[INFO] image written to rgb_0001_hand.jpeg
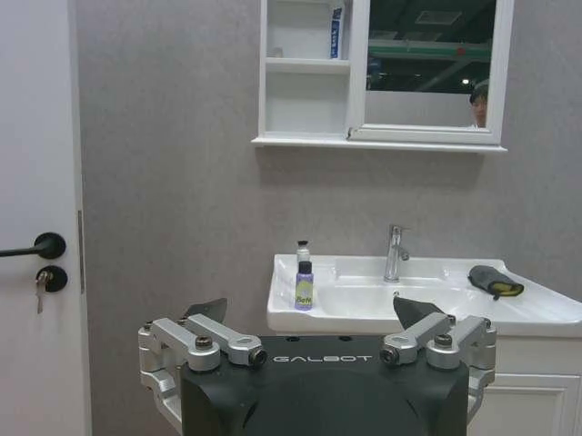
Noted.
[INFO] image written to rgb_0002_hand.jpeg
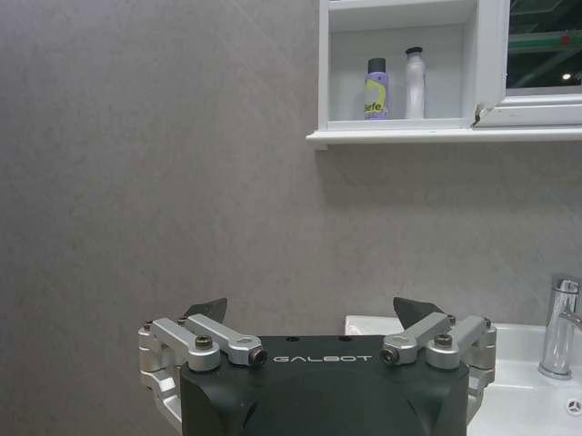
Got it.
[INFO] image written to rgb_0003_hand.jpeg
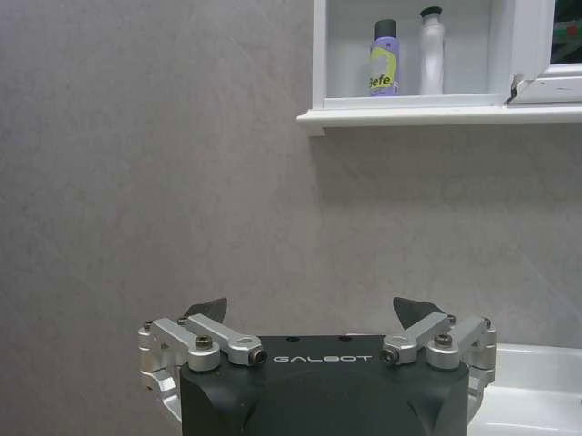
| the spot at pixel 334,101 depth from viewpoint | 0.539 m |
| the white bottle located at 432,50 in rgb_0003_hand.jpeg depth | 0.549 m |
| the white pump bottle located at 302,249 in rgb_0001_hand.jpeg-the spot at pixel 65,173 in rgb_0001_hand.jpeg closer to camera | the spot at pixel 65,173 in rgb_0001_hand.jpeg |
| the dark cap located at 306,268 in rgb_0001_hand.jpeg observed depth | 0.890 m |
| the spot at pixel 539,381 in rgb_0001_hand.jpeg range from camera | 0.820 m |
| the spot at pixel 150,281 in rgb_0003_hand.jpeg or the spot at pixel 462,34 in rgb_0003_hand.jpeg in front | the spot at pixel 462,34 in rgb_0003_hand.jpeg |
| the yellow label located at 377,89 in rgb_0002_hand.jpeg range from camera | 0.670 m |
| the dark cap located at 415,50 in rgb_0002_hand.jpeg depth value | 0.678 m |
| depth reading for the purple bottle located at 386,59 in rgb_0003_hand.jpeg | 0.539 m |
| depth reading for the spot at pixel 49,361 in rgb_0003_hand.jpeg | 0.790 m |
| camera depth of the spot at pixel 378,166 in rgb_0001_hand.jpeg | 1.210 m |
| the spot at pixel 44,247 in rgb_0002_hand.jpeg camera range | 0.919 m |
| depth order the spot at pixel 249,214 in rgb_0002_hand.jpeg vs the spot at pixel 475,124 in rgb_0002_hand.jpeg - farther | the spot at pixel 249,214 in rgb_0002_hand.jpeg |
